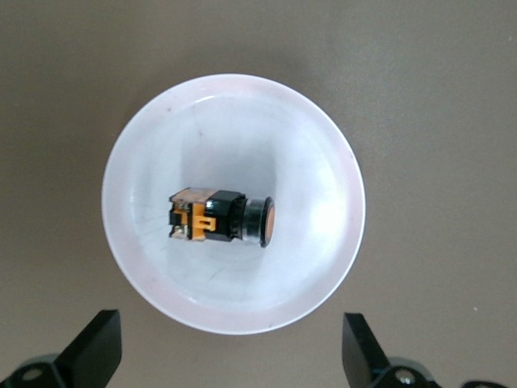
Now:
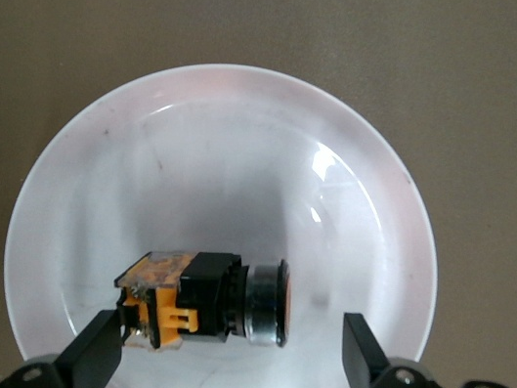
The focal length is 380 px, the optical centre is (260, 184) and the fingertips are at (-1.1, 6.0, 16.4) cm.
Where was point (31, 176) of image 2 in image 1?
[123, 133]
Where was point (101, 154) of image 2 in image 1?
[164, 123]
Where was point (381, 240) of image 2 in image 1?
[334, 193]
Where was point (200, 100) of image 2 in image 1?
[229, 94]
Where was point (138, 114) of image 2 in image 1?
[190, 100]
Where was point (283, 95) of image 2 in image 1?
[281, 96]
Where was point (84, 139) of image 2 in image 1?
[155, 113]
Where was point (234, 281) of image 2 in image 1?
[239, 205]
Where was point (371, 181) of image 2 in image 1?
[331, 156]
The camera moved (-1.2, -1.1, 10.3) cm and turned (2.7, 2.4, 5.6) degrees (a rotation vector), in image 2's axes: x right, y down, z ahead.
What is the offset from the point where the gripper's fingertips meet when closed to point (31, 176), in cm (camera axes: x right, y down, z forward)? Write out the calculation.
Match in image 1: (123, 133)
Lens distortion: small
With the camera's turn undone = (123, 133) rotated by (-2.7, -2.4, -5.6) degrees = (102, 165)
Parallax in x = 102 - 31 = 71 px
Pixels from centre = 102 - 260 = -158 px
Depth = (focal length · move right - pixels from centre · move ahead) / parallax = (380 · (-1.2) - (-158) · 10.3) / 71 = (-456 - (-1627.4)) / 71 = 1171.4 / 71 = 16.5 cm
Right of the camera = (x - centre x) · depth / focal length = (31 - 260) · 16.5 / 380 = -9.9 cm
Down from the camera = (y - centre y) · depth / focal length = (176 - 184) · 16.5 / 380 = -0.3 cm
From the fingertips = (right, down, depth) - fingertips = (-9.9, -0.3, 16.5) - (-1.1, 6.0, 16.4) = (-8.8, -6.3, 0.1) cm
Between the fingers? no
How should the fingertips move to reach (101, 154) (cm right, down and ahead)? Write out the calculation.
Match in image 1: (164, 123)
Lens distortion: small
With the camera's turn undone = (164, 123) rotated by (-2.7, -2.4, -5.6) degrees = (143, 151)
Parallax in x = 143 - 101 = 42 px
Pixels from centre = 143 - 260 = -117 px
Depth = (focal length · move right - pixels from centre · move ahead) / parallax = (380 · (-1.2) - (-117) · 10.3) / 42 = (-456 - (-1205.1)) / 42 = 749.1 / 42 = 17.8 cm
Right of the camera = (x - centre x) · depth / focal length = (101 - 260) · 17.8 / 380 = -7.4 cm
Down from the camera = (y - centre y) · depth / focal length = (154 - 184) · 17.8 / 380 = -1.4 cm
From the fingertips = (right, down, depth) - fingertips = (-7.4, -1.4, 17.8) - (-1.1, 6.0, 16.4) = (-6.3, -7.4, 1.4) cm
Between the fingers? no
